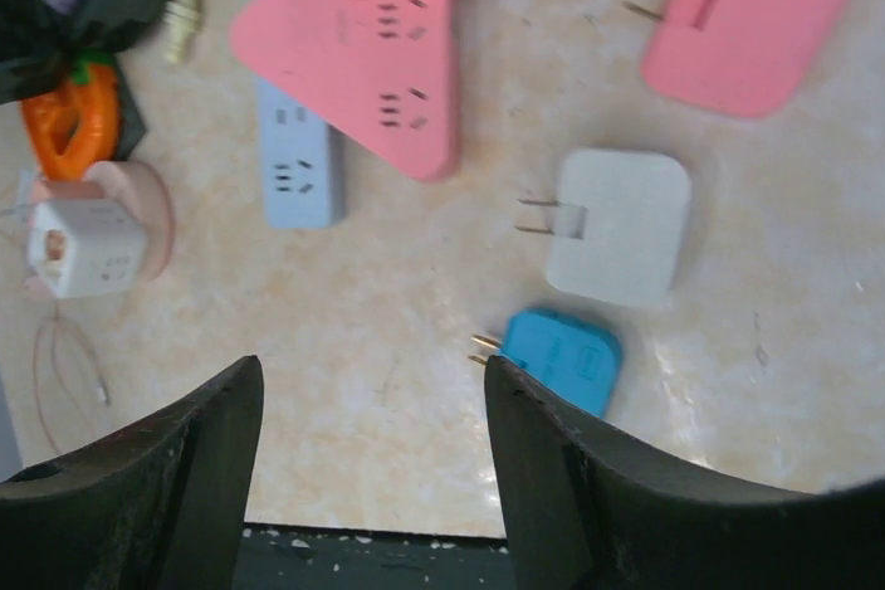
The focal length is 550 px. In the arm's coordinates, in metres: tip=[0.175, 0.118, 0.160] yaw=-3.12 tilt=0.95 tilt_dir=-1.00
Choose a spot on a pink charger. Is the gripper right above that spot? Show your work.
Pink charger: at (353, 52)
Going straight down, the gripper lands at: (552, 309)
Error right in the picture: about -0.087 m
Error up in the picture: about 0.124 m
Picture right, in the arm's axes = (cos(yaw), sin(yaw)) = (cos(-3.12), sin(-3.12)) = (-1.000, -0.022)
Picture up, in the arm's axes = (-sin(yaw), cos(yaw)) = (0.022, -1.000)
Move = error right * picture right + error up * picture up = -0.087 * (-1.000, -0.022) + 0.124 * (0.022, -1.000) = (0.090, -0.122) m
New position = tip + move = (0.175, 0.118) + (0.090, -0.122) = (0.265, -0.004) m
Distance to move = sqrt(0.090^2 + (-0.122)^2) = 0.152 m
Lined up (within 0.02 m)? 0.152 >= 0.02, so no
